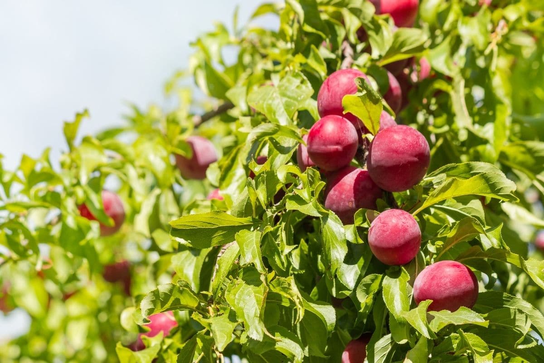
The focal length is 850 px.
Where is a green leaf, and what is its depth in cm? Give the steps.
Pixel: (472, 188)
Edges: (413, 213), (514, 183)
Apparent size = √((514 − 413)² + (213 − 183)²) = 105 px
True size ≈ 7.6 cm
Depth = focal length × true size ÷ apparent size = 850 × 7.6 ÷ 105 = 61.5 cm
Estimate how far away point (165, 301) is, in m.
0.61
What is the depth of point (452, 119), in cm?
83.6
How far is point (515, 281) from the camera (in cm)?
78.4
